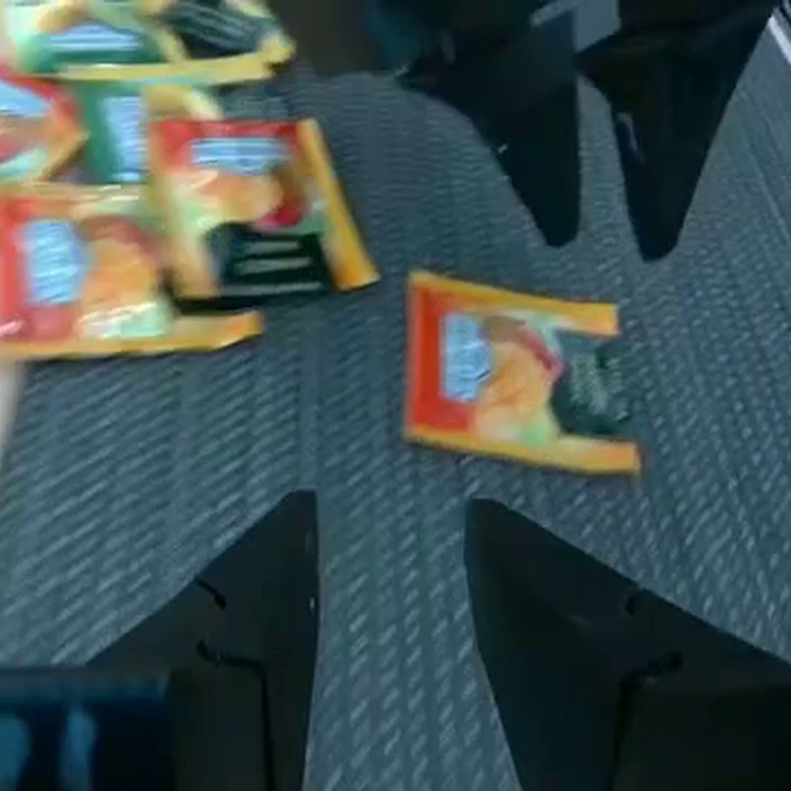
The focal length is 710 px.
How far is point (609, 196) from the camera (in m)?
0.30
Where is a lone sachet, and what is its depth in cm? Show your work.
Pixel: (517, 376)
Edges: (406, 355), (614, 391)
Span in the image = sqrt((614 - 406)^2 + (391 - 355)^2) = 211 px
True span: about 7.3 cm
Distance from the camera = focal length * true span / span in the image = 710 * 7.3 / 211 = 24.6 cm
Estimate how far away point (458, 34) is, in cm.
21.0
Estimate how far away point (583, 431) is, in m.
0.23
